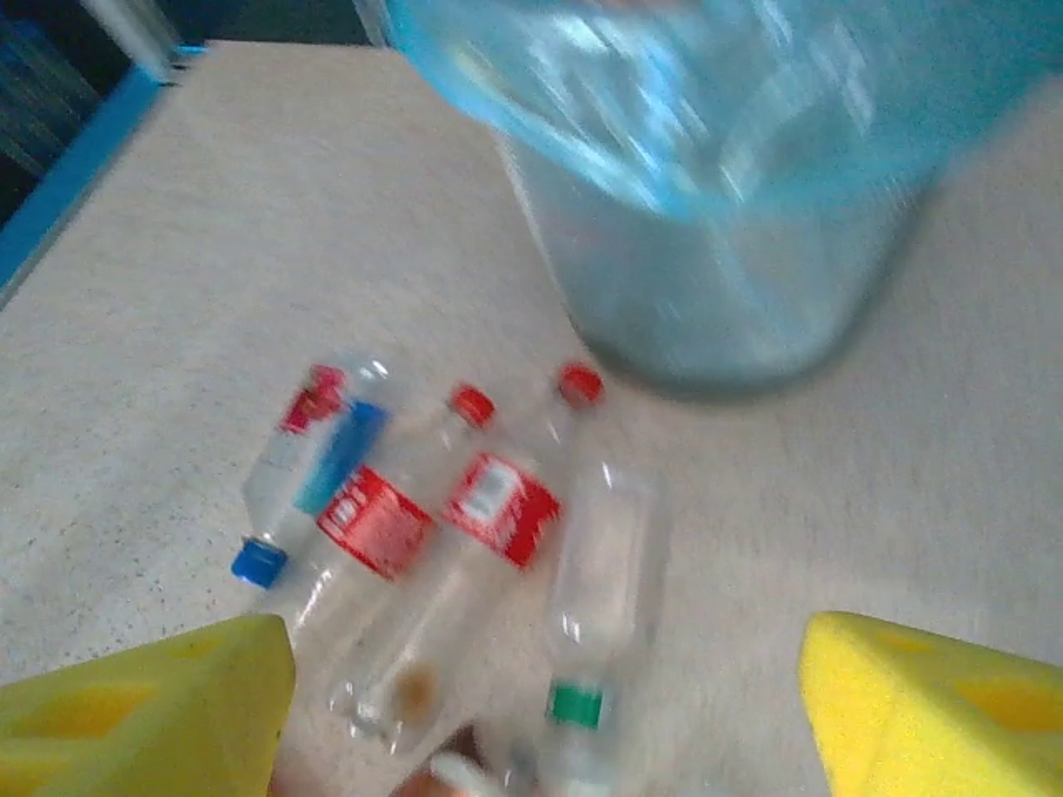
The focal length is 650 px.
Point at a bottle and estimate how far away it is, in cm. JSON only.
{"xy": [392, 688], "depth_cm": 33.7}
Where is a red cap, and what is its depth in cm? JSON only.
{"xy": [470, 402], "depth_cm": 42.0}
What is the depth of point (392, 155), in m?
0.603
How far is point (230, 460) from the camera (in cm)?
48.8
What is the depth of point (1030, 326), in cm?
40.7
